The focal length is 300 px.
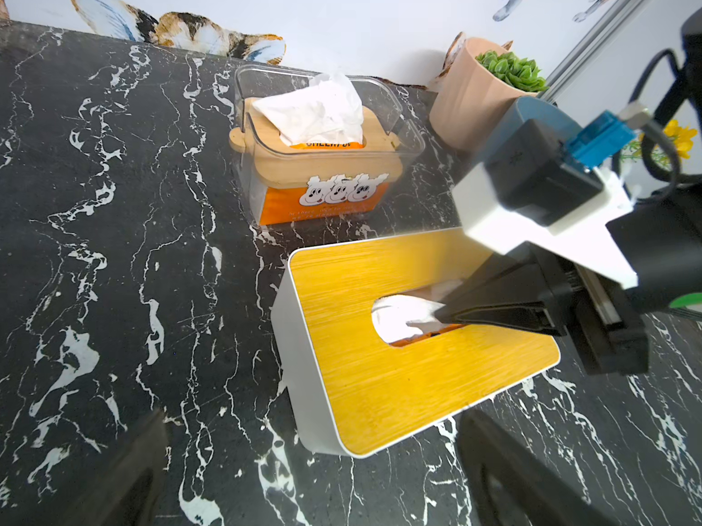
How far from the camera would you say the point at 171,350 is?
0.764ft

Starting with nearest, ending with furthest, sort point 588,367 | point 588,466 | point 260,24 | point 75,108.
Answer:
1. point 588,367
2. point 75,108
3. point 588,466
4. point 260,24

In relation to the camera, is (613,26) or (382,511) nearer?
(382,511)

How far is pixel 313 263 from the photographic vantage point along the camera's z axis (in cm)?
21.4

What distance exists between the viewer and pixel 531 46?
0.69m

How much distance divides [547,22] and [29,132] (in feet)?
2.89

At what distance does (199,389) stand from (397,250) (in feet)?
0.61

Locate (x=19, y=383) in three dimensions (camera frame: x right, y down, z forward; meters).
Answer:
(-0.227, 0.078, 0.185)

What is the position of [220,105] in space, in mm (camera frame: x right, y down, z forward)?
(-177, -198, 385)

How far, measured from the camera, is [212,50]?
45.0cm

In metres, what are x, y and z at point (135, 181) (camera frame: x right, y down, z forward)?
(-0.221, -0.078, 0.285)

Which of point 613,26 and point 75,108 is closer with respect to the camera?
point 75,108

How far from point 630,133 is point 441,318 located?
5.68 inches

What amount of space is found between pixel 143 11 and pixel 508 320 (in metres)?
0.56

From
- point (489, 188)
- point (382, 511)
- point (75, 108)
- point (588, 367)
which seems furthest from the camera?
point (75, 108)

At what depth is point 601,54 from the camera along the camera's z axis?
689 millimetres

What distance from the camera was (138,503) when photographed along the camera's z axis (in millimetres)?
76

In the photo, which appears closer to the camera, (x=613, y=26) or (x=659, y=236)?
(x=659, y=236)

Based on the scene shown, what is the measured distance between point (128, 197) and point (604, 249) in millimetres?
364

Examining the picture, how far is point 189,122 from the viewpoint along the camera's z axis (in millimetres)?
350

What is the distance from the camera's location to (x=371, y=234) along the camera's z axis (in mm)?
380

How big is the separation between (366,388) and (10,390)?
0.24 meters

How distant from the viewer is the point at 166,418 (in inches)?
8.36
